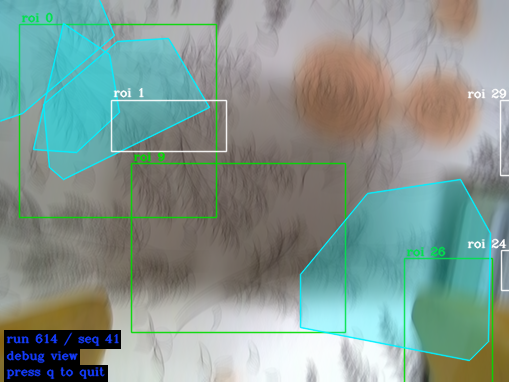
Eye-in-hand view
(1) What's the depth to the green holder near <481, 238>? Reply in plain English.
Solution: Looks like 127 millimetres.
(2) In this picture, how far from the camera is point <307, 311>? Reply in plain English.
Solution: Depth: 125 millimetres.
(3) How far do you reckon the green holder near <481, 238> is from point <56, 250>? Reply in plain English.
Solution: Roughly 172 millimetres.
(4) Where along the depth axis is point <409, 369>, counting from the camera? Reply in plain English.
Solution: The camera is 127 millimetres from point <409, 369>.
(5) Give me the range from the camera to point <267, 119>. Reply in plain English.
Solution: It's about 123 millimetres away.
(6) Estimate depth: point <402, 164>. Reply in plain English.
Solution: Roughly 125 millimetres from the viewpoint.
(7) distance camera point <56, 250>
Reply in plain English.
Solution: It's 120 millimetres away.
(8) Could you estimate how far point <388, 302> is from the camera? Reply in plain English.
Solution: I'd say 126 millimetres.
